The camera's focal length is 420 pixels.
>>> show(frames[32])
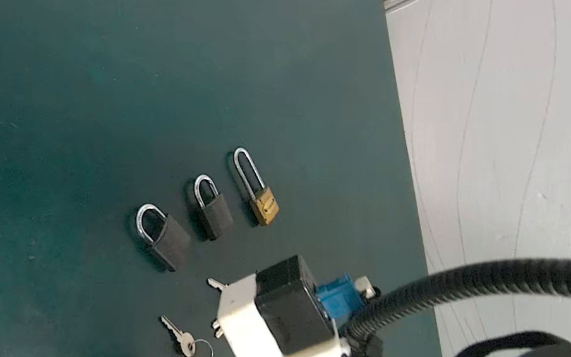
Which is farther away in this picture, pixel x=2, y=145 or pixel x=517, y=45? Pixel x=517, y=45
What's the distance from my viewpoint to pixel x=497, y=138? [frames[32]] 809 millimeters
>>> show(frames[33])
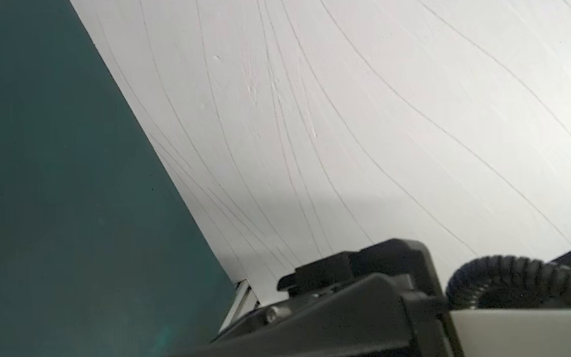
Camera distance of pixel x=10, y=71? 452 millimeters
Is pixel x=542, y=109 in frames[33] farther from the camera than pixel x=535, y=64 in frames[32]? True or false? False
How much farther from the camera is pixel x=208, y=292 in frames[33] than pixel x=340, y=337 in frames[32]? 440 millimeters
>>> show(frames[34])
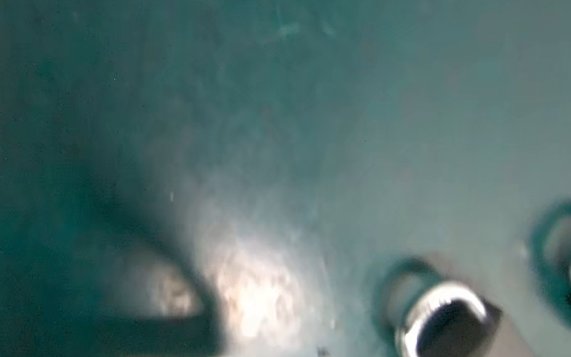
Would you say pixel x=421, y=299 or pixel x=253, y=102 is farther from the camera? Pixel x=421, y=299
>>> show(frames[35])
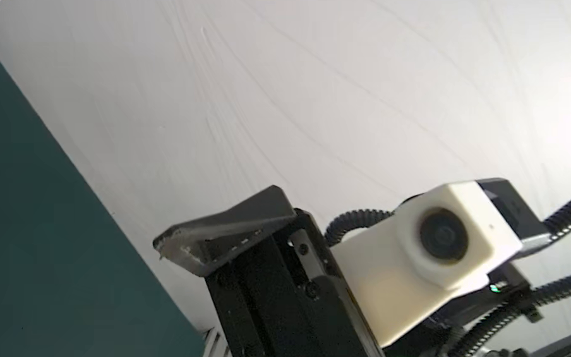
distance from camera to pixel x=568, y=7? 660 millimeters
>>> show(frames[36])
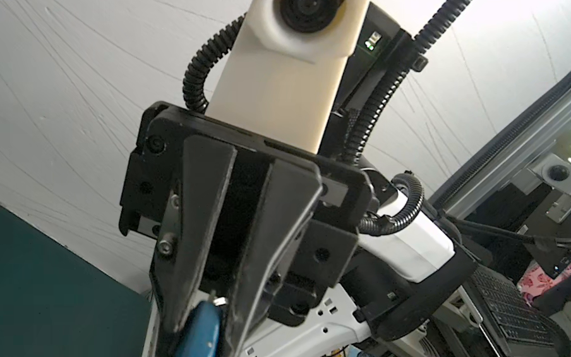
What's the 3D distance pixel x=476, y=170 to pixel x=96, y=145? 622 millimeters
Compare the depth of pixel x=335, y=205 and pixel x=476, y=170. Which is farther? Pixel x=476, y=170
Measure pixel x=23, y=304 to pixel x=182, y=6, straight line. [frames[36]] 481 millimeters
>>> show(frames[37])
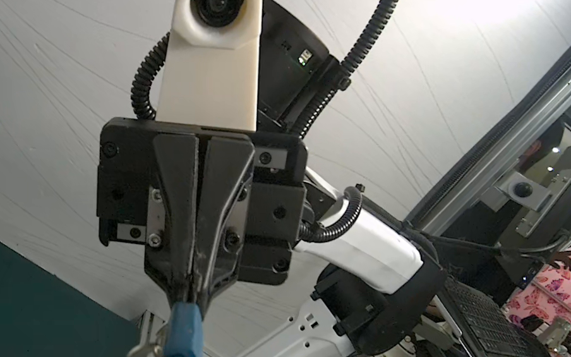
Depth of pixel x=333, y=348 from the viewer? 530 millimeters
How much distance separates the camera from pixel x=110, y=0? 624 millimeters
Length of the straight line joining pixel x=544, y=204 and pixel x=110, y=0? 735 millimeters
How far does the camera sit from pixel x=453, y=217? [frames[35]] 194 millimeters
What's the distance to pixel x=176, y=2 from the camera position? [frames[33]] 690 millimeters
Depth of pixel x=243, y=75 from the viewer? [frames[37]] 195 millimeters
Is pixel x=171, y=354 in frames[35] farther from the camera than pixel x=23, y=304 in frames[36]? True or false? True
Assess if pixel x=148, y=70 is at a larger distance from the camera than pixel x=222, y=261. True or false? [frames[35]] True
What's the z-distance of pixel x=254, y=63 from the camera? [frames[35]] 696 millimeters
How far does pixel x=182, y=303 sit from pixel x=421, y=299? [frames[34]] 64 millimeters
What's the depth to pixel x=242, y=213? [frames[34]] 98 millimeters
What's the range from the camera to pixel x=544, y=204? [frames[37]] 791 millimeters
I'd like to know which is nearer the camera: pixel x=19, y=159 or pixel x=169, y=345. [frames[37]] Pixel x=169, y=345
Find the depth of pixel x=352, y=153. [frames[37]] 774 millimeters
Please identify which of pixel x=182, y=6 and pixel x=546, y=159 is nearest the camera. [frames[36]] Pixel x=182, y=6
